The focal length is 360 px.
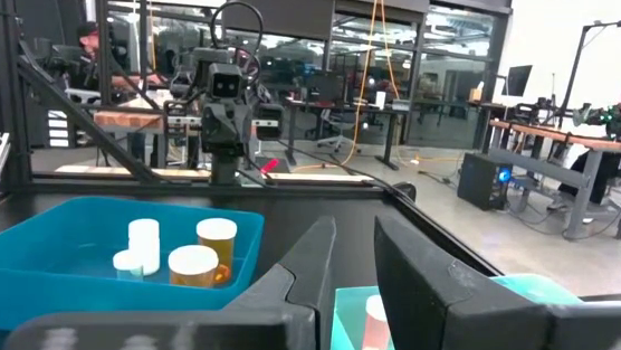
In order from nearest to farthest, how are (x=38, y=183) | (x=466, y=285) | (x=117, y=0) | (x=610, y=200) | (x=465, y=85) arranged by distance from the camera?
1. (x=466, y=285)
2. (x=38, y=183)
3. (x=610, y=200)
4. (x=117, y=0)
5. (x=465, y=85)

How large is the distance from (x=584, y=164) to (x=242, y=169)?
3.475m

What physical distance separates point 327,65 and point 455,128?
2215mm

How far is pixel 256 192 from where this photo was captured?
753mm

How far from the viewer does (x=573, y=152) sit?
3.278 m

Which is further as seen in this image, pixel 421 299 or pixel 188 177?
pixel 188 177

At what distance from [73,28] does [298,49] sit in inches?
93.06

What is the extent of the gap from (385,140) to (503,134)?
1.836 m

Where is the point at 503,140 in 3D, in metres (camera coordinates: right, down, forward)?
(2.053, -0.369, 3.745)

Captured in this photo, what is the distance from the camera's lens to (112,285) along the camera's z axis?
313mm

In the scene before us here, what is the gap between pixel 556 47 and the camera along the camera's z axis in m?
4.631

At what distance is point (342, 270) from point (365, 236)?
12.6 cm

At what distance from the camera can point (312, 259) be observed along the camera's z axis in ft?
0.247

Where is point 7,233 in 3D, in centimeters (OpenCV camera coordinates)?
(-30.8, 5.9, 38.0)

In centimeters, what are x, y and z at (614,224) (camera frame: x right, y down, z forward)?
(275.2, 44.6, 311.5)

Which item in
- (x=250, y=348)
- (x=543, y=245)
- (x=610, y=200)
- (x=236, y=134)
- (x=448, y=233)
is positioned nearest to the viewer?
(x=250, y=348)

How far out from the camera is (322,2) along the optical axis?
427.6 centimetres

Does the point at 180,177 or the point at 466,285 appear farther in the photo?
the point at 180,177

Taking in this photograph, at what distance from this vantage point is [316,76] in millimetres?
4255

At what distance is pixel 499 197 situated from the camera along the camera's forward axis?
3.442m

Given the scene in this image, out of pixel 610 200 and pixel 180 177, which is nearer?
pixel 180 177

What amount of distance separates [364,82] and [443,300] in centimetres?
479.1

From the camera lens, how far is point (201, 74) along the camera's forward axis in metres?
0.603
